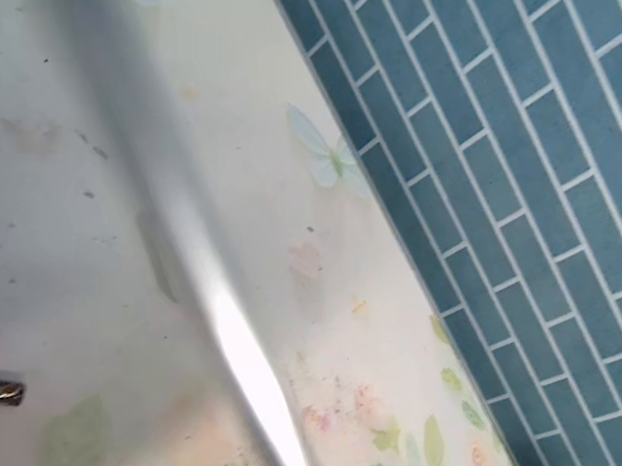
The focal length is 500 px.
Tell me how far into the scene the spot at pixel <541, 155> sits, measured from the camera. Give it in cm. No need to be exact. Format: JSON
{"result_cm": 51}
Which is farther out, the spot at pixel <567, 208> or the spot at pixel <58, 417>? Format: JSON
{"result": "spot at pixel <567, 208>"}
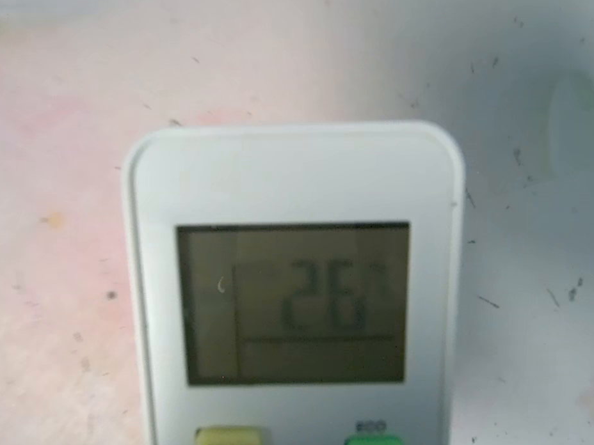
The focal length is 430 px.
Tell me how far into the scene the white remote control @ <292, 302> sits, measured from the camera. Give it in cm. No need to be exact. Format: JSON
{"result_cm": 7}
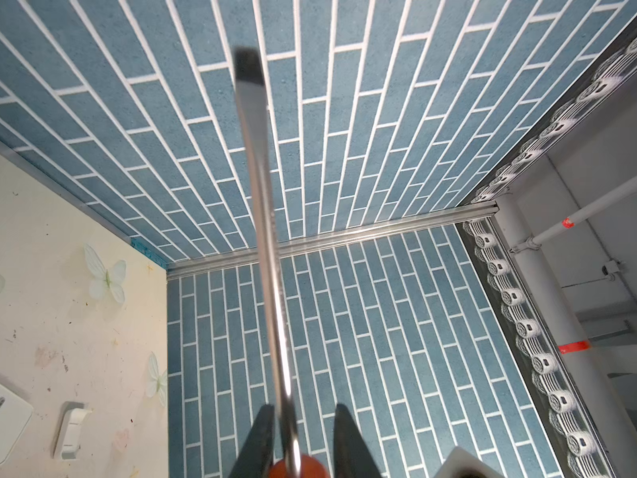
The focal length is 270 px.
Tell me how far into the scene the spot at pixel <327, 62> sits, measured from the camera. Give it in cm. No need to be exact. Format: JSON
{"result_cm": 35}
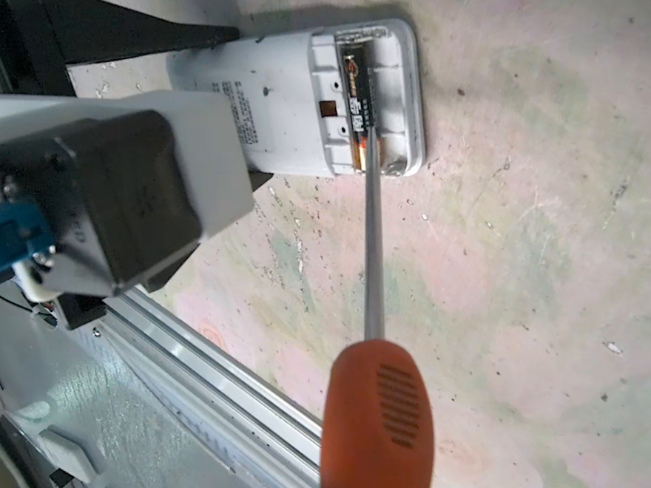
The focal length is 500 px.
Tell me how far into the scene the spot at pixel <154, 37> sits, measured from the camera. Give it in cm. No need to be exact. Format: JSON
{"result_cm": 19}
